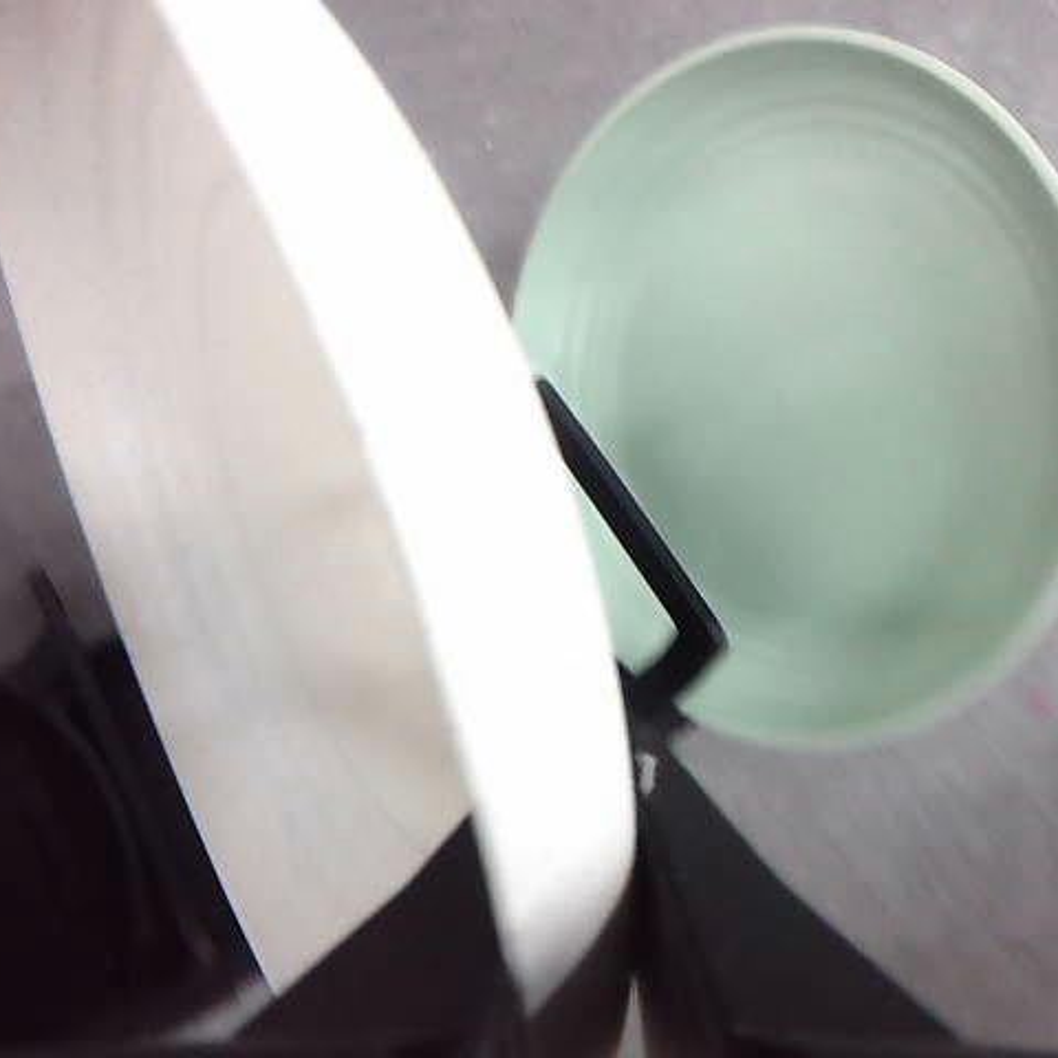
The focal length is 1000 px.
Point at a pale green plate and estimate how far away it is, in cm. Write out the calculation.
Pixel: (812, 296)
Opposite edges: (702, 50), (982, 690)
Size in the image = sqrt((982 - 702)**2 + (690 - 50)**2) = 699 px
Physical size ~ 18.9 cm
Depth = focal length * physical size / size in the image = 1000 * 18.9 / 699 = 27.0 cm
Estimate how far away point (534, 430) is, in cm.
7.4
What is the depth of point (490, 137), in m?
0.47
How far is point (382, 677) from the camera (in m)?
0.15
